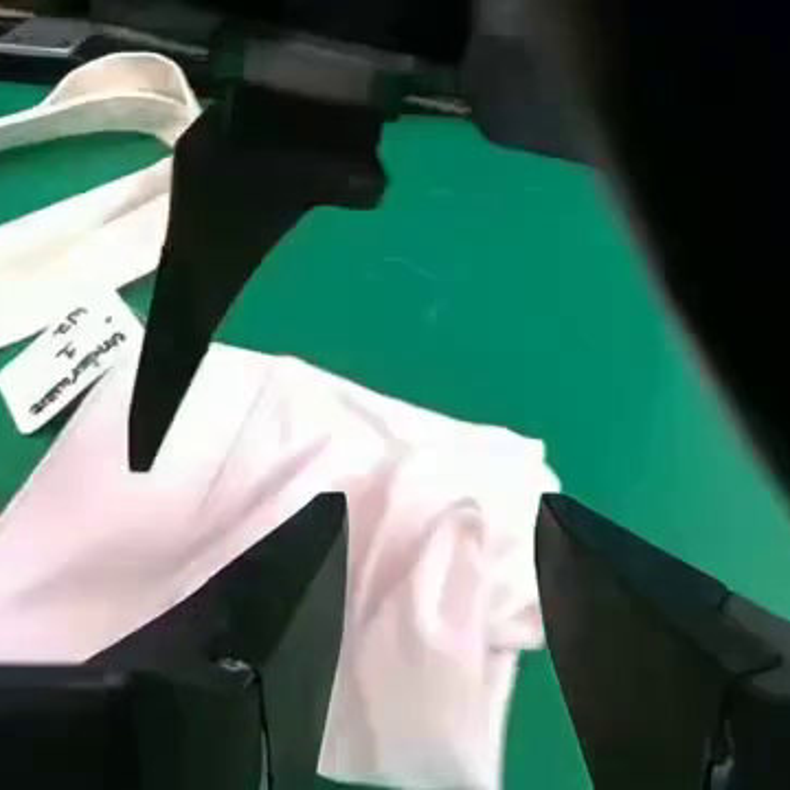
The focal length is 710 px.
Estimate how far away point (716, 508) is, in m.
0.21
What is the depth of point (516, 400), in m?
0.24
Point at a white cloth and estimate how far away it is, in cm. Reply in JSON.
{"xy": [113, 538], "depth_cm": 18.5}
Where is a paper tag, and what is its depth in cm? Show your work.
Position in the image: (88, 343)
Endpoints: (7, 403), (130, 311)
Apparent span = √((130 − 7)² + (403 − 311)²) = 154 px
Real span ≈ 5.3 cm
Distance from the camera = focal length × real span ÷ apparent span = 710 × 5.3 ÷ 154 = 24.4 cm
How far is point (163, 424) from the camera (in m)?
0.14
